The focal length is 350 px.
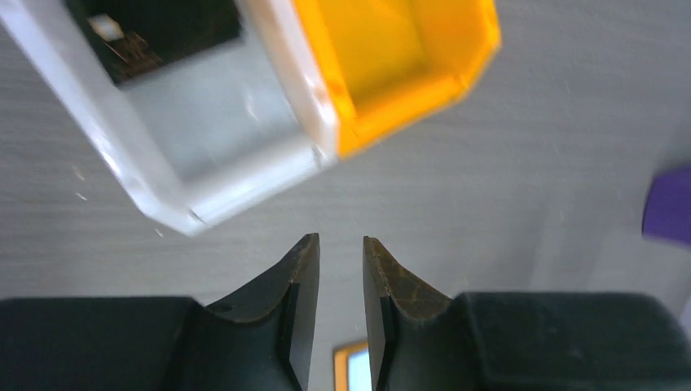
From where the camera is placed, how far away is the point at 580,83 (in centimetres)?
37.0

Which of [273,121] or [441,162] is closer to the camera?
[273,121]

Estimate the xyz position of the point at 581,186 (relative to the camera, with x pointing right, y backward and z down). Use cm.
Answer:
(28.5, -42.1, -1.2)

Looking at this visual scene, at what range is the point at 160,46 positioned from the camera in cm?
21.6

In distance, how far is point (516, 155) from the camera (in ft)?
1.21

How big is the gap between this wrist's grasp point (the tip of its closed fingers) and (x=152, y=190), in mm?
109

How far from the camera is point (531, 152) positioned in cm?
37.6

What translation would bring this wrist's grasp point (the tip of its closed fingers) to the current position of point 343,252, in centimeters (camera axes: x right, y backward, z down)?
(0.1, -18.4, 3.5)

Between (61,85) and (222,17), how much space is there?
4.10 inches

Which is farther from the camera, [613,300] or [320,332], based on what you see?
[320,332]

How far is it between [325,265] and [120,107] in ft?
0.68

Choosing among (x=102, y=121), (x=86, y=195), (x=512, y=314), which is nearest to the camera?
(x=512, y=314)

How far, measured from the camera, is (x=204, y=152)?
261mm

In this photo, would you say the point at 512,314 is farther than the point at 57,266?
No

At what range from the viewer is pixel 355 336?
0.37 m

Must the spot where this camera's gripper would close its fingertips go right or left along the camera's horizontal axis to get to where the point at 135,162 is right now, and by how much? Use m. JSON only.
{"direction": "left", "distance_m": 0.106}

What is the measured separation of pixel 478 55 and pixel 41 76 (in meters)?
0.28

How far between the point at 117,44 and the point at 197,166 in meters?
0.09

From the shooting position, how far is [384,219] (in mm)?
337

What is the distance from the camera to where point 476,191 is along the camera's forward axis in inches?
14.42

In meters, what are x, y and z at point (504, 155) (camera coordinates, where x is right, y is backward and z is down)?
(0.165, -0.365, -0.042)

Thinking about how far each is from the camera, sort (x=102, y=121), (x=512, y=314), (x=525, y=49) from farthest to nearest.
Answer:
(x=525, y=49)
(x=102, y=121)
(x=512, y=314)

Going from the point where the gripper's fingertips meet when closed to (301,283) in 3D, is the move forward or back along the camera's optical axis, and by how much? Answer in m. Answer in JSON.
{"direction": "back", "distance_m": 0.060}

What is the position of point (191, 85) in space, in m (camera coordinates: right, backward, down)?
(-0.107, -0.243, -0.077)

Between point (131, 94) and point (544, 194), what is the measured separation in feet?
1.36

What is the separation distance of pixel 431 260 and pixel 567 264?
0.22 metres

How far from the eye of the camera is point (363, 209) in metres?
0.33
